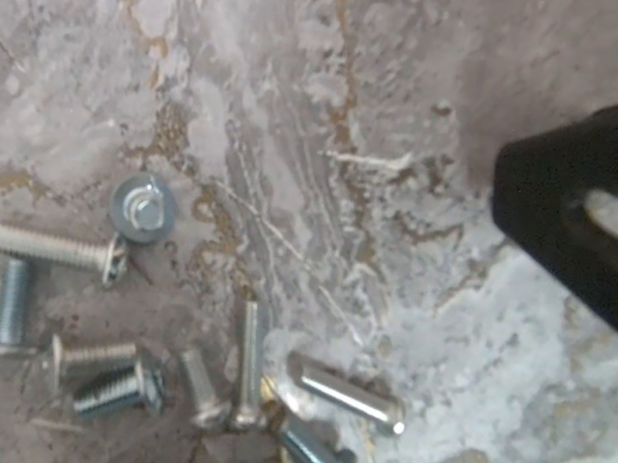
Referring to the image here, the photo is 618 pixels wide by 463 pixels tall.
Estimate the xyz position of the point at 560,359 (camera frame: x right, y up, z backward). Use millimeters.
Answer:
(49, -24, -126)

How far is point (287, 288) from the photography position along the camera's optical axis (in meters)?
0.101

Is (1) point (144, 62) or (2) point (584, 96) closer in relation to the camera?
(1) point (144, 62)

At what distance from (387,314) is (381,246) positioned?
1.3 centimetres

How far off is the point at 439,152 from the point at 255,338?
0.158 feet

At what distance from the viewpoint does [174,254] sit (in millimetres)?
92

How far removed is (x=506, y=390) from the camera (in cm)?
12.2

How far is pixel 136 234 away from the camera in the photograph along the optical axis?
0.089 metres

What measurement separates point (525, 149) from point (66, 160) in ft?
0.257

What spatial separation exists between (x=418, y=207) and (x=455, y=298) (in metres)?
0.019

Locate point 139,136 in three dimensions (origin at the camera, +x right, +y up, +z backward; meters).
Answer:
(-0.030, 0.016, -0.087)

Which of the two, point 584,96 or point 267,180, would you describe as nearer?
point 267,180

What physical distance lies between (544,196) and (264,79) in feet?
0.163

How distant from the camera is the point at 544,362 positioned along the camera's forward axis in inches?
4.89

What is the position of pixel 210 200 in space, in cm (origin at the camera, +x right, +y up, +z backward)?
(-1.8, 0.5, -9.3)

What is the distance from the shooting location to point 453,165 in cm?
11.1

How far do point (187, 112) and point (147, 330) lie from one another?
3.8 centimetres

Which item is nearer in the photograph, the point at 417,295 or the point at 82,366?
the point at 82,366

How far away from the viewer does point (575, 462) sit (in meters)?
0.130

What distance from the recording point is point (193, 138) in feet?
0.298

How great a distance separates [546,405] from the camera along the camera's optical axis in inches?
4.95
